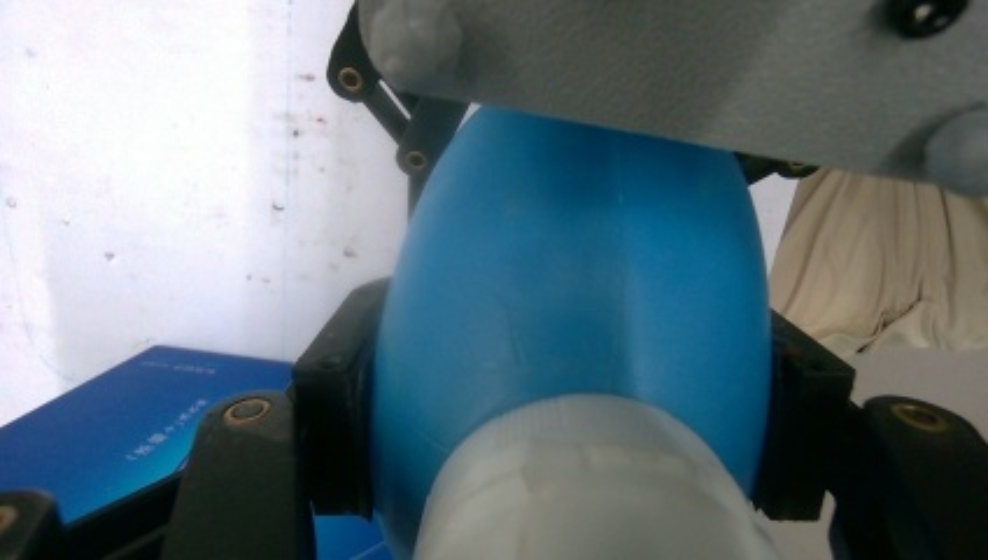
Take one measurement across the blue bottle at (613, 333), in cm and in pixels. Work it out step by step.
Actual span ≈ 5.8 cm
Edge pixels: (380, 333), (767, 333)
Span in pixels = 767 - 380 = 387 px
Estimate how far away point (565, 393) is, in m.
0.065
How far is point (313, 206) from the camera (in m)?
0.308
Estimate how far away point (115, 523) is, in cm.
6.0
